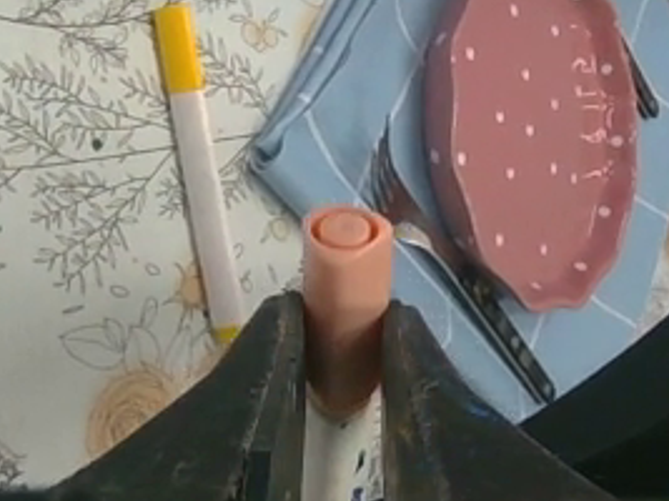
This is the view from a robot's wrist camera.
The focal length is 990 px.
Question: Is the orange-pink pen cap at x=347, y=269 or is the spot at pixel x=56, y=299 the farther one from the camera?
Answer: spot at pixel x=56, y=299

Question: Is the spot at pixel x=166, y=291 or is the spot at pixel x=582, y=194 the farther one from the camera?
Answer: spot at pixel x=582, y=194

Question: Is the spot at pixel x=522, y=261 or is the spot at pixel x=251, y=58 the farther one from the camera?
Answer: spot at pixel x=522, y=261

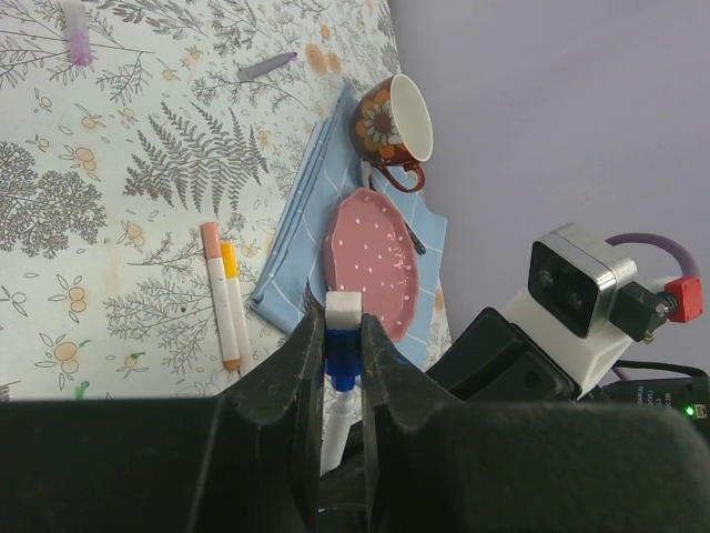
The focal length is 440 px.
Question: Is the greyish-purple pen at x=267, y=67 or is the blue pen cap at x=343, y=353 the farther one from the camera?
Answer: greyish-purple pen

Question: Is the spot at pixel x=43, y=292 or is the spot at pixel x=297, y=307 the farther one from the camera?
Answer: spot at pixel x=297, y=307

Question: Is the spot at pixel x=36, y=239 or is the spot at pixel x=183, y=203 the farther one from the camera?
Answer: spot at pixel x=183, y=203

